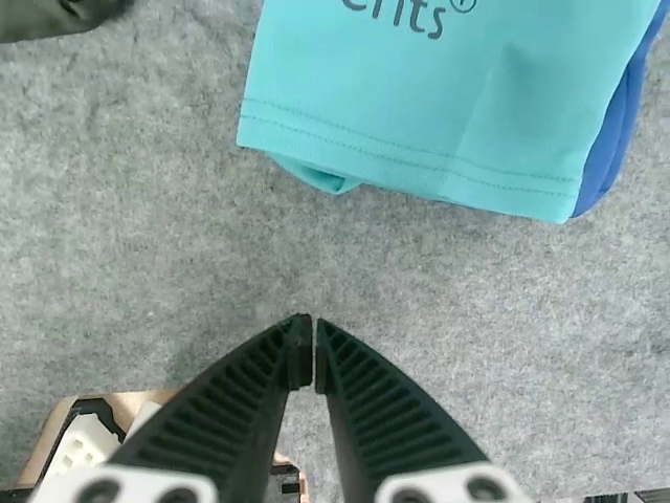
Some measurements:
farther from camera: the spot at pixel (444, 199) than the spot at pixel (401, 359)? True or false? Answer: false
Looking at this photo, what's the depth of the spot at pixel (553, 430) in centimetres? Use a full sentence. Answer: In camera coordinates, the spot at pixel (553, 430) has a depth of 28.3 cm.
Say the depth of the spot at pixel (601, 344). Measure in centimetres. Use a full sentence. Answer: The camera sees the spot at pixel (601, 344) at a depth of 27.1 cm.
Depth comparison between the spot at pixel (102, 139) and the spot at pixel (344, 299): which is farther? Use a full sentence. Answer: Checking the spot at pixel (102, 139) against the spot at pixel (344, 299), the farther from the camera turns out to be the spot at pixel (344, 299).
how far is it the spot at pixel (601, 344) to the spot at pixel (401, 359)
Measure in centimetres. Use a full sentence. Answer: A straight line from the spot at pixel (601, 344) to the spot at pixel (401, 359) would be 11.7 cm long.
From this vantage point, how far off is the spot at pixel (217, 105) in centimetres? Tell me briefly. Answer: The spot at pixel (217, 105) sits 21.4 cm from the camera.
